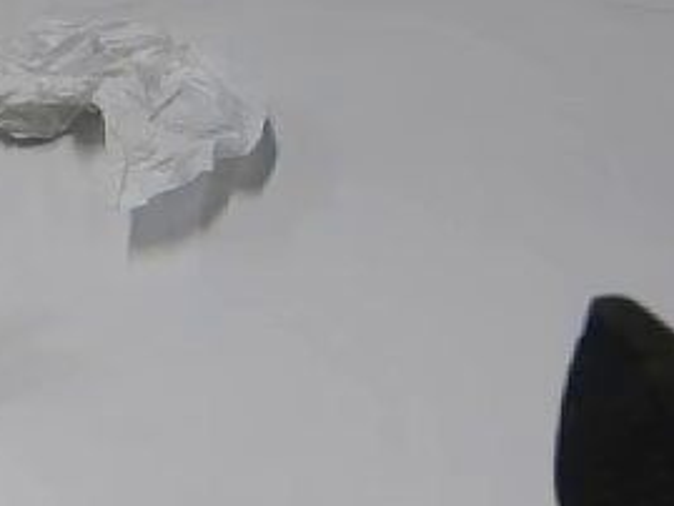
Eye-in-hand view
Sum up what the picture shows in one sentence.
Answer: The picture shows a crumpled white sheet-like item on a pale surface, with a black gripper finger or similar dark part at the lower right.
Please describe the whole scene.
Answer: A crumpled white piece of what looks like paper or tissue lies on a plain, pale grey-white surface at the upper left, cut off by the edge of the photo. A dark, rounded shape, probably a gripper finger, comes in at the lower right. The rest of the surface is mostly bare.
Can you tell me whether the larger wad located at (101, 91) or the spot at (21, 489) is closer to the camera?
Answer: spot at (21, 489)
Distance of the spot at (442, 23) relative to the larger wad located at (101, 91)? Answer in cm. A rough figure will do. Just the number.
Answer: 13
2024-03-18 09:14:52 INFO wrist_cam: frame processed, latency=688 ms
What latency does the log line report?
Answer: The log line reports a latency of 688 ms.
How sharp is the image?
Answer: It is rather soft and blurry, with little fine detail.
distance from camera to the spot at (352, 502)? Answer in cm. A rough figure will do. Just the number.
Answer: 34
